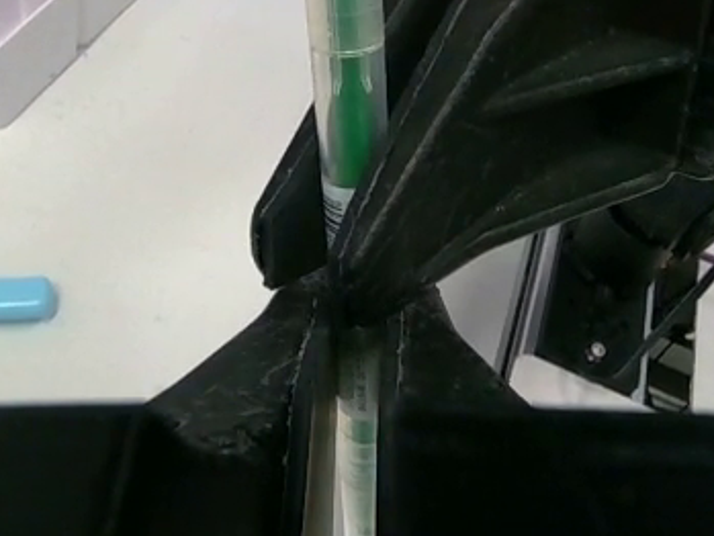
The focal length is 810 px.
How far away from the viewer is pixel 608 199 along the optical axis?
0.142 metres

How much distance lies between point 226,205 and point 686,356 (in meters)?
0.333

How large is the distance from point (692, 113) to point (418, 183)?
62 mm

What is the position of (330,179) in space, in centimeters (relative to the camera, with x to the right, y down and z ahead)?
(-0.4, -1.3, 11.5)

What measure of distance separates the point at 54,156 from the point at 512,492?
0.526 m

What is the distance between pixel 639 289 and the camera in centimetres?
54.5

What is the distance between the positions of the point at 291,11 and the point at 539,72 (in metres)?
0.571

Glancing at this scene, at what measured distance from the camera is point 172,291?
48.2cm

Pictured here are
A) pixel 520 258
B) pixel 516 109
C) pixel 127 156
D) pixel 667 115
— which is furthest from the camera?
pixel 520 258

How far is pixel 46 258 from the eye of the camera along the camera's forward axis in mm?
473

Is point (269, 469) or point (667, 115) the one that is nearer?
point (269, 469)

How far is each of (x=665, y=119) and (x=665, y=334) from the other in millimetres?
458

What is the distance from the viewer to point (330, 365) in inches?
4.82

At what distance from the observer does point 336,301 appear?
0.119 meters

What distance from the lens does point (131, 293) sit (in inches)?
18.66

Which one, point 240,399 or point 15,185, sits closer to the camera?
point 240,399

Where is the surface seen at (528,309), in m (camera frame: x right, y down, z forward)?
(0.116, 0.028, 0.540)

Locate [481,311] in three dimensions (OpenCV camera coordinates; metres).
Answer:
(0.083, 0.028, 0.534)

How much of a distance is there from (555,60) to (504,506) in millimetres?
103

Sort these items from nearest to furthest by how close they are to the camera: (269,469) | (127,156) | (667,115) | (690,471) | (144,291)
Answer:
(690,471)
(269,469)
(667,115)
(144,291)
(127,156)

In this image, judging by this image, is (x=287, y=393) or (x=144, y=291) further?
(x=144, y=291)

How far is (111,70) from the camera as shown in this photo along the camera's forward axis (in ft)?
1.865

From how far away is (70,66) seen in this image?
0.561 meters
